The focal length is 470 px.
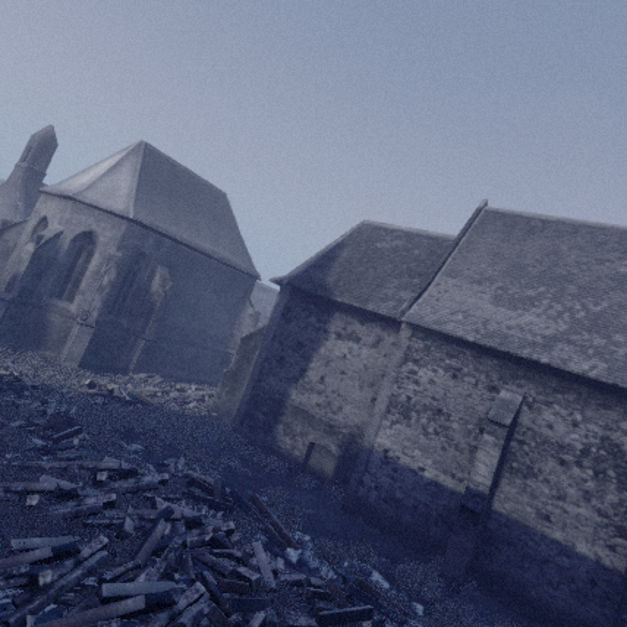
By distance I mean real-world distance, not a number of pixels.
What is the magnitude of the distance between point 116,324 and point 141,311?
136 cm

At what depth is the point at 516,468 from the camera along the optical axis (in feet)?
46.5

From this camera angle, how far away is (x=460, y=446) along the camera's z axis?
15.2 metres

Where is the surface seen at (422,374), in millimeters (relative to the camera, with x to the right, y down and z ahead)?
(3904, 2085, 16426)

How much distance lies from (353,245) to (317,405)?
308 inches

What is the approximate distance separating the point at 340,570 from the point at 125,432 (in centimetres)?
909

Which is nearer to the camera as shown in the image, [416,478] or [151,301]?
[416,478]

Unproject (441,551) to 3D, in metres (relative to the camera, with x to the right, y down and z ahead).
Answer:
(4.04, 7.27, 14.87)

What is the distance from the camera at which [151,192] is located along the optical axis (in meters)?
25.9

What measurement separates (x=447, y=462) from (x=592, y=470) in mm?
4234

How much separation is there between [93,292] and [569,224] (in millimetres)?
21649

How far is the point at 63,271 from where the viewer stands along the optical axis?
23.7 metres

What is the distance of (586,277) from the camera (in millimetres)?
15940

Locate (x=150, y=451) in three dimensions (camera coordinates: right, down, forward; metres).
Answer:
(-5.15, 4.37, 16.21)

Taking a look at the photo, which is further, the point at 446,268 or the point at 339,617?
the point at 446,268

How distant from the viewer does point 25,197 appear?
3407cm

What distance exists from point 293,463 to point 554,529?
9648mm

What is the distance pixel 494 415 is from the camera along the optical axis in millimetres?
13955

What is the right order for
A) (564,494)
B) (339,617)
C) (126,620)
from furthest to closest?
(564,494)
(339,617)
(126,620)

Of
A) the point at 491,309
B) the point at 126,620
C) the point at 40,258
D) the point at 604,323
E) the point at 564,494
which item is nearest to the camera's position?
the point at 126,620

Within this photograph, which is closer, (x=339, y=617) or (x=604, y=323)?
(x=339, y=617)

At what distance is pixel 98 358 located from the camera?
81.3 feet

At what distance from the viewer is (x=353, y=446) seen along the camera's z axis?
18.1 meters
